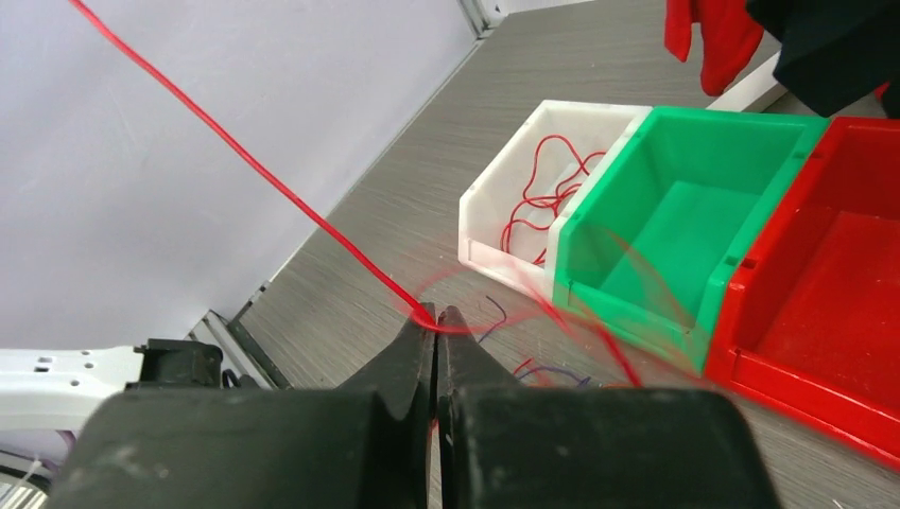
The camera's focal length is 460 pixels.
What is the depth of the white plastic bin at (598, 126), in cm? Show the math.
Actual size ≈ 18.5 cm
Edges: (490, 277), (582, 103)
Size in pixels = √((582 − 490)² + (277 − 103)²) = 197 px
Distance from the camera = focal length × actual size / size in pixels = 460 × 18.5 / 197 = 43.2 cm
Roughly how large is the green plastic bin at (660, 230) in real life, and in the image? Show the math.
Actual size ≈ 18.2 cm
Edges: (615, 332), (728, 112)
Size in pixels = √((728 − 615)² + (332 − 112)²) = 247 px
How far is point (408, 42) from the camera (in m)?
0.828
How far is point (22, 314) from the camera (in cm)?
58.6
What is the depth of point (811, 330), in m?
0.293
